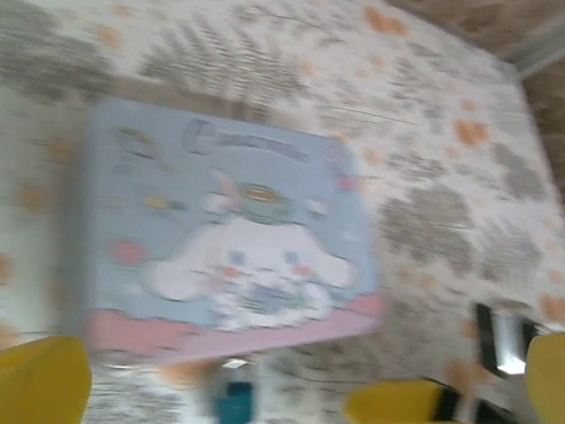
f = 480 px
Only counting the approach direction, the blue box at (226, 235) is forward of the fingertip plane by 0.14 m.
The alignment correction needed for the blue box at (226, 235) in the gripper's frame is 0.05 m to the left and 0.06 m down.
